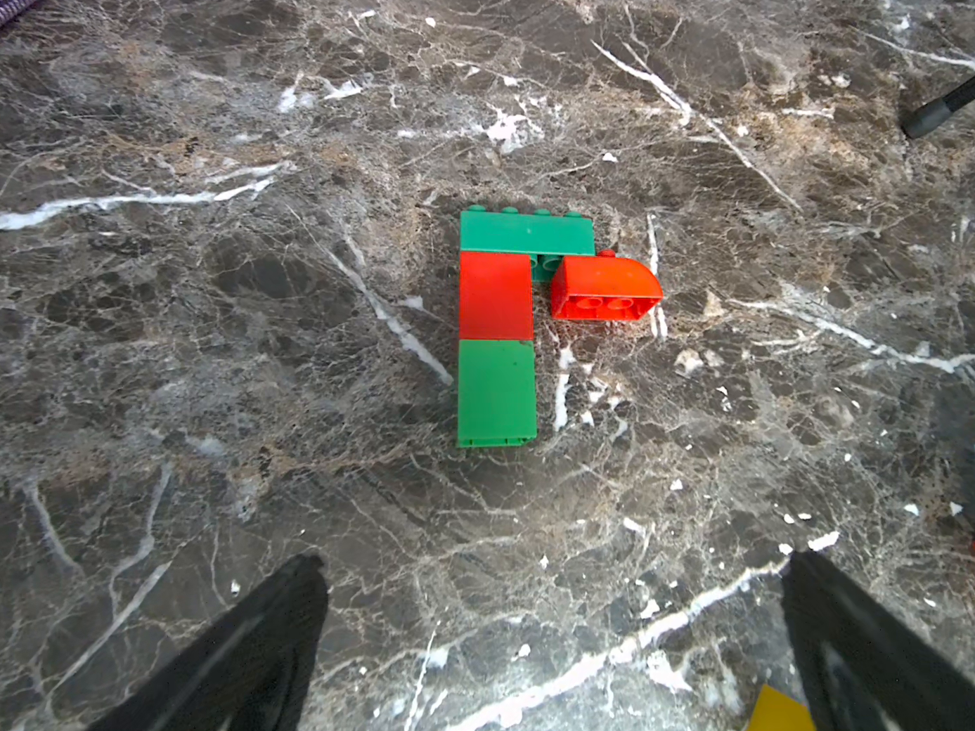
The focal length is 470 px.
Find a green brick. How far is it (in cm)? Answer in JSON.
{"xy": [495, 422], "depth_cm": 18.8}
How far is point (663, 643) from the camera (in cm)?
20.3
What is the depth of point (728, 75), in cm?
33.2
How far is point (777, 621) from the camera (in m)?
0.21
